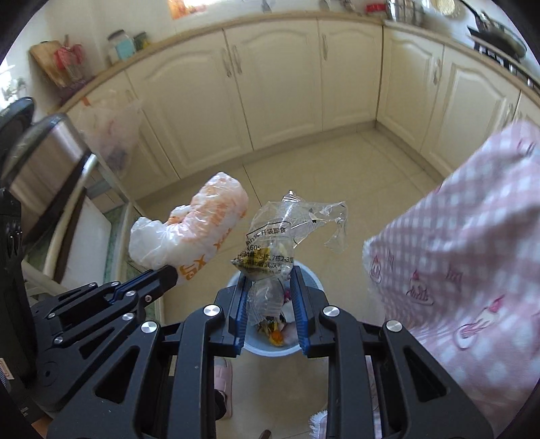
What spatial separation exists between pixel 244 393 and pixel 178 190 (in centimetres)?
105.0

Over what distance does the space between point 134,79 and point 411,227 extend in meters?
0.996

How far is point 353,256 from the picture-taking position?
2.478 feet

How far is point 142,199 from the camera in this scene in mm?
1043

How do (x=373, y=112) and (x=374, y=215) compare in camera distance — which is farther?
(x=373, y=112)

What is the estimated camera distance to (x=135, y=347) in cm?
5.0

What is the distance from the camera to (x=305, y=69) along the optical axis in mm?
789

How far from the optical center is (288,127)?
1.038 meters

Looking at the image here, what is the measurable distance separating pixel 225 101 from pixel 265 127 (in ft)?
0.858

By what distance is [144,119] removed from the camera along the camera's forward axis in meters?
0.724

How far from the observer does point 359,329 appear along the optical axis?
2.47 inches

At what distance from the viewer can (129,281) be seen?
0.126m

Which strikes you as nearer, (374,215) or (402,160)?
(374,215)

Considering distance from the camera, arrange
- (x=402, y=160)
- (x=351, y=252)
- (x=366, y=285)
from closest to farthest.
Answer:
1. (x=366, y=285)
2. (x=351, y=252)
3. (x=402, y=160)

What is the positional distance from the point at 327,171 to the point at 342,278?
57.2cm

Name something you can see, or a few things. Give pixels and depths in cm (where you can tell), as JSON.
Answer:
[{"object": "pale blue bin", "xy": [270, 351], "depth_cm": 40.3}, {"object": "bag", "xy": [189, 230], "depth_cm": 16.2}, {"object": "crumpled clear wrapper", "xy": [270, 250]}, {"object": "pink slipper", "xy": [224, 375], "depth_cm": 52.8}, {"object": "tiled floor", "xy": [338, 176], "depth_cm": 100.9}, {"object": "steel pot", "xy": [37, 159]}]

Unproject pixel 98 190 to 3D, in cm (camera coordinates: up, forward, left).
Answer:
(10.0, 53.6, 58.8)

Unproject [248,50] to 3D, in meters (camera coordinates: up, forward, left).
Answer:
(0.706, 0.655, 0.088)
